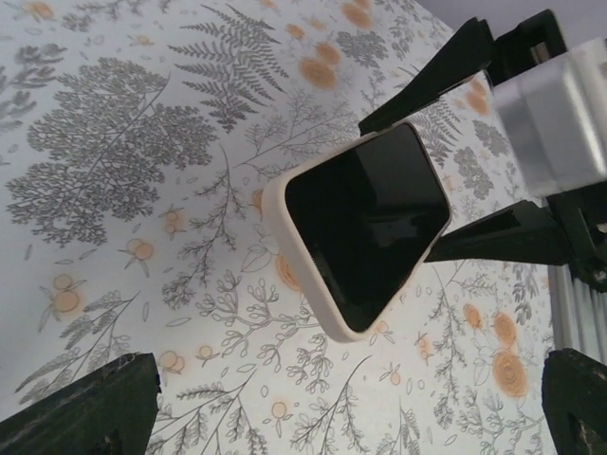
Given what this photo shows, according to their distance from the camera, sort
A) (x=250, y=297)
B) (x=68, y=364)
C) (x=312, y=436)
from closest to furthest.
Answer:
(x=68, y=364) → (x=312, y=436) → (x=250, y=297)

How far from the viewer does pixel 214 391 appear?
0.234 meters

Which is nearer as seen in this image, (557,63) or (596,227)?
(557,63)

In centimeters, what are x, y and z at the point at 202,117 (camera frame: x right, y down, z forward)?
(-7.7, -8.5, 32.2)

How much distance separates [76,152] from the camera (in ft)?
0.873

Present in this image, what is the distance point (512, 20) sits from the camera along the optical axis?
24.19 inches

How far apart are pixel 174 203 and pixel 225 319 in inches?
3.31

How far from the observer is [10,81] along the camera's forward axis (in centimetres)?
27.1

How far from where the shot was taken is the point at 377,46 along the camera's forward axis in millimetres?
485

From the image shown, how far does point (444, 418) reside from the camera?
0.287 meters

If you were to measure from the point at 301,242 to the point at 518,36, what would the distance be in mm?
134

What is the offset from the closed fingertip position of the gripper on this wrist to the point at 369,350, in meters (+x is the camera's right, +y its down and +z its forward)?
(0.037, 0.053, 0.193)

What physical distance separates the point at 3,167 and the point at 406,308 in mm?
278

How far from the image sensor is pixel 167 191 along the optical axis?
0.280 metres

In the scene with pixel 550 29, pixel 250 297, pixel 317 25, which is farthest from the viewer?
pixel 317 25

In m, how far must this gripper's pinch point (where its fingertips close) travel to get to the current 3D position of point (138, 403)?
0.046

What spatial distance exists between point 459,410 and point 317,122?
0.267 metres

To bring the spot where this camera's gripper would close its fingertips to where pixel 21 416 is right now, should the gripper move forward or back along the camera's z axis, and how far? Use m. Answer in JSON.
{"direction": "back", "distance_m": 0.027}

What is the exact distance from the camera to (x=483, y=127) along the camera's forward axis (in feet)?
1.674

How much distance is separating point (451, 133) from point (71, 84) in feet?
1.237

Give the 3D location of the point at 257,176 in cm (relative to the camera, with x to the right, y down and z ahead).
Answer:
(-3.4, -3.9, 31.8)

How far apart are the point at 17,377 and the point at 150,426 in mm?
147

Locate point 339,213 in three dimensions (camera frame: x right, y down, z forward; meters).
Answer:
(0.016, -0.006, 0.175)

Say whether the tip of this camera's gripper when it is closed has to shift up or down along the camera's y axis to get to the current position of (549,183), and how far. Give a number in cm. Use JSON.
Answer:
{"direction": "up", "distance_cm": 4.9}

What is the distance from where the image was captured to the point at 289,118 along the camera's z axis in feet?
1.191

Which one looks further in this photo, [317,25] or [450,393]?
[317,25]

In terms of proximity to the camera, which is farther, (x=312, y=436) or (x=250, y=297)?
(x=250, y=297)
